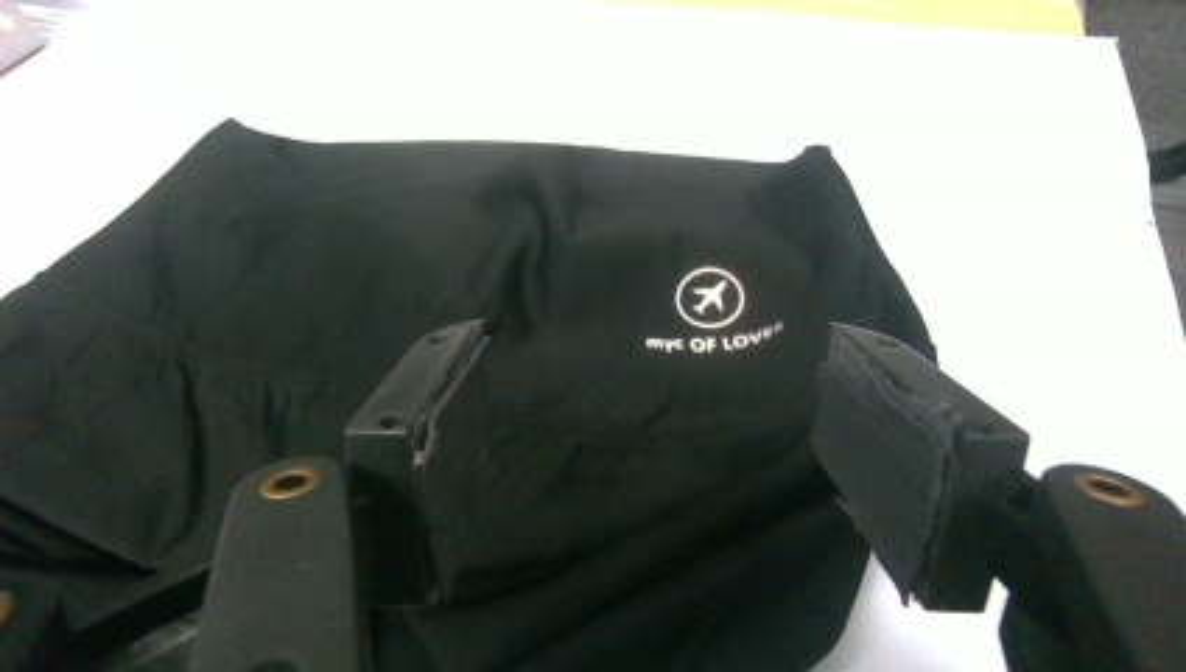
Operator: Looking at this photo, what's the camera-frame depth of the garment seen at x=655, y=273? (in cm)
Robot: About 22.1 cm.
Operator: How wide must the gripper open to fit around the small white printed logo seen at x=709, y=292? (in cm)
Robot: About 2.3 cm.
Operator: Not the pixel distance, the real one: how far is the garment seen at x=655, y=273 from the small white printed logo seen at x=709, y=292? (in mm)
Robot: About 21 mm.
